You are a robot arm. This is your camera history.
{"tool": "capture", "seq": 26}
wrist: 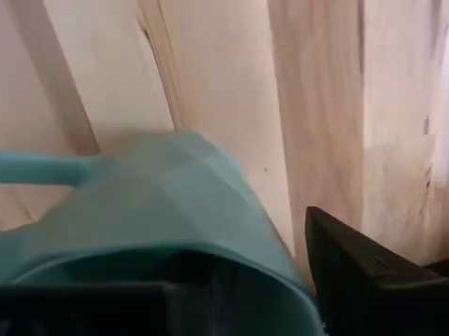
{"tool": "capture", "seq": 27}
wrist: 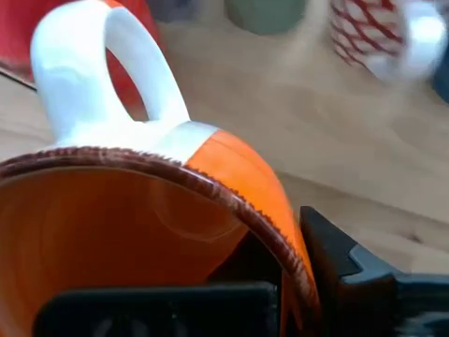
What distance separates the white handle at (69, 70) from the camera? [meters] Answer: 0.076
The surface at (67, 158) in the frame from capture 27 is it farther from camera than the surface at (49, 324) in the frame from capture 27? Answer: Yes
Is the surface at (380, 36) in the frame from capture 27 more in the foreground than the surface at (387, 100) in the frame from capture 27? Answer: Yes
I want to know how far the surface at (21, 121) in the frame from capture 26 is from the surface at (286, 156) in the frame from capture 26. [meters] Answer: 0.125
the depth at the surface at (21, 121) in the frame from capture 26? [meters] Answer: 0.140
